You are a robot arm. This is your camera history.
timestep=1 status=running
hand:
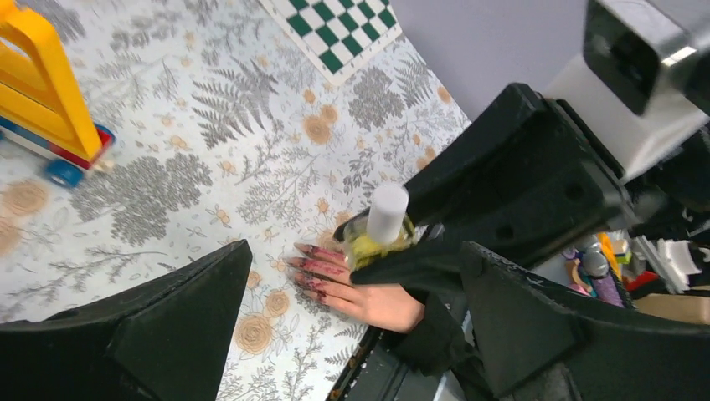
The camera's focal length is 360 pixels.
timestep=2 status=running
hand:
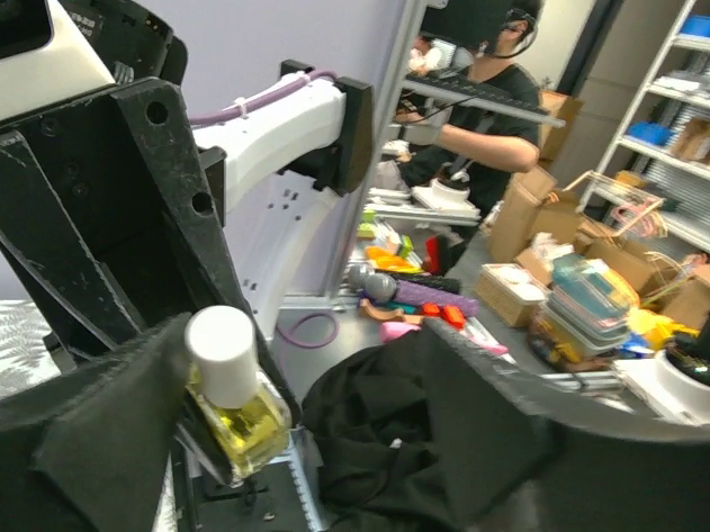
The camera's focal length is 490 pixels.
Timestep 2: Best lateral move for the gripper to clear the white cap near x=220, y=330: right.
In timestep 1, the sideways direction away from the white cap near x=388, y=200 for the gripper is left.
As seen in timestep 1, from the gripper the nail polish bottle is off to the right.
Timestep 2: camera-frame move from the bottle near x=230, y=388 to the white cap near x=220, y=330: 0.1 centimetres left, 1.7 centimetres up and 0.9 centimetres back
